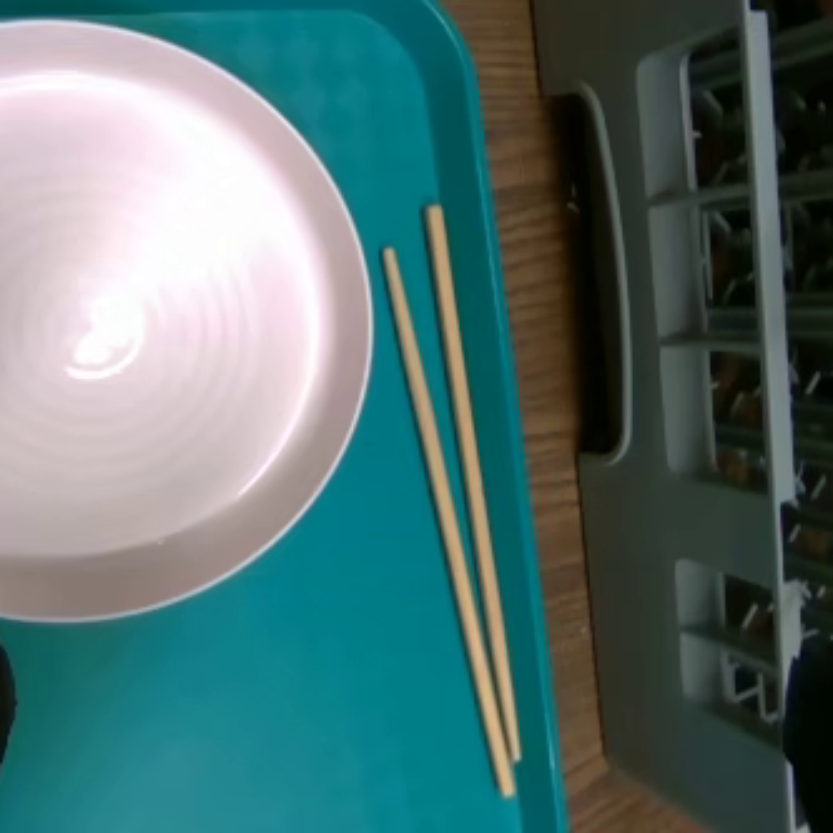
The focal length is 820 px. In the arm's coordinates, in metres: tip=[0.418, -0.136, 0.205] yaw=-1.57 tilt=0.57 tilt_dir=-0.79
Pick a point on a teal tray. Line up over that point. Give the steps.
Teal tray: at (262, 708)
Going straight down, the gripper lands at: (152, 446)
Gap right in the image ≈ 0.040 m
Gap up in the image ≈ -0.102 m
Image right, in the arm's axes = (cos(yaw), sin(yaw)) = (cos(-1.57), sin(-1.57)) = (0.001, -1.000)
Image up, in the arm's axes = (-sin(yaw), cos(yaw)) = (1.000, 0.001)
Move = gap right · image right + gap up · image up = 0.040 · (0.001, -1.000) + (-0.102) · (1.000, 0.001) = (-0.102, -0.040) m
New position = tip + move = (0.418, -0.136) + (-0.102, -0.040) = (0.316, -0.176) m
Length of the move = √((-0.102)² + (-0.040)²) = 0.110 m
Already lined up (within 0.02 m)? 0.110 ≥ 0.02, so no
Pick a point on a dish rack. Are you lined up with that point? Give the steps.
Dish rack: at (814, 219)
Going straight down, the gripper lands at: (152, 446)
Gap right in the image ≈ 0.305 m
Gap up in the image ≈ 0.097 m
Image right, in the arm's axes = (cos(yaw), sin(yaw)) = (cos(-1.57), sin(-1.57)) = (0.001, -1.000)
Image up, in the arm's axes = (-sin(yaw), cos(yaw)) = (1.000, 0.001)
Move = gap right · image right + gap up · image up = 0.305 · (0.001, -1.000) + 0.097 · (1.000, 0.001) = (0.097, -0.305) m
New position = tip + move = (0.418, -0.136) + (0.097, -0.305) = (0.515, -0.441) m
Length of the move = √(0.097² + (-0.305)²) = 0.320 m
Lined up (within 0.02 m)? 0.320 ≥ 0.02, so no
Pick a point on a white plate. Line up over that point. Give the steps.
White plate: at (51, 289)
Going straight down, the gripper lands at: (152, 446)
Gap right in the image ≈ -0.031 m
Gap up in the image ≈ 0.052 m
Image right, in the arm's axes = (cos(yaw), sin(yaw)) = (cos(-1.57), sin(-1.57)) = (0.001, -1.000)
Image up, in the arm's axes = (-sin(yaw), cos(yaw)) = (1.000, 0.001)
Move = gap right · image right + gap up · image up = -0.031 · (0.001, -1.000) + 0.052 · (1.000, 0.001) = (0.052, 0.031) m
New position = tip + move = (0.418, -0.136) + (0.052, 0.031) = (0.470, -0.105) m
Length of the move = √(0.052² + 0.031²) = 0.061 m
Already lined up (within 0.02 m)? 0.061 ≥ 0.02, so no
